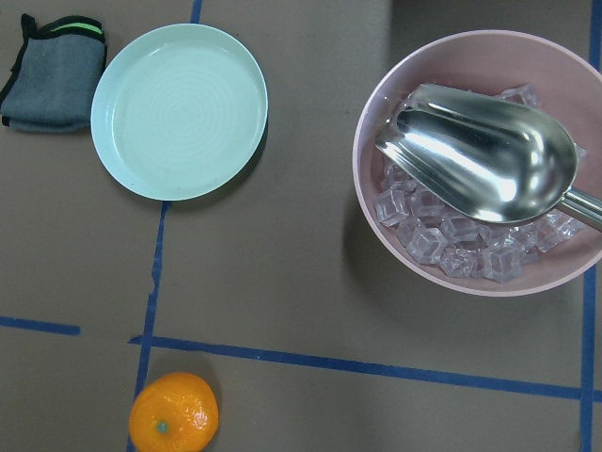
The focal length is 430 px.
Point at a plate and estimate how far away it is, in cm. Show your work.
Position in the image: (179, 120)
Endpoints: (179, 24), (179, 200)
Span in the image = 200 - 24 = 176 px
True span ~ 18.8 cm
Distance from the camera = focal length * true span / span in the image = 430 * 18.8 / 176 = 45.9 cm
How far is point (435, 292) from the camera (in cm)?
40.1
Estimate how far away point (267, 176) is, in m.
0.437
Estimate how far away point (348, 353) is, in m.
0.403
